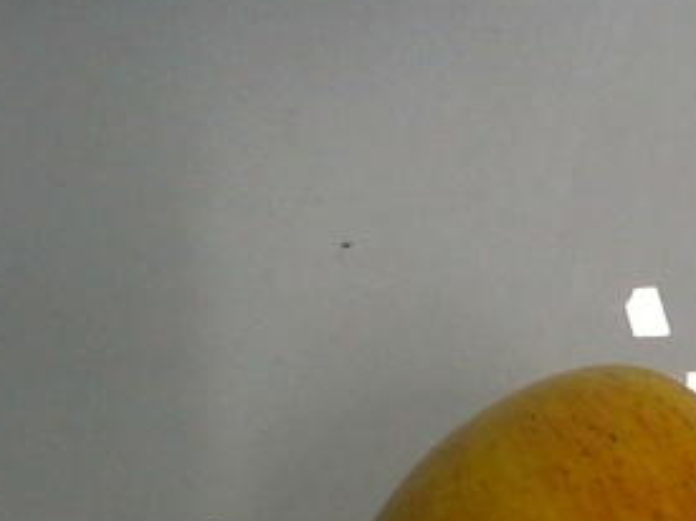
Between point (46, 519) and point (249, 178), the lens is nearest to point (46, 519).
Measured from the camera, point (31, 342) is 18 centimeters away.
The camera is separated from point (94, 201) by 19 centimeters.
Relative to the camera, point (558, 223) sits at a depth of 18 centimeters.
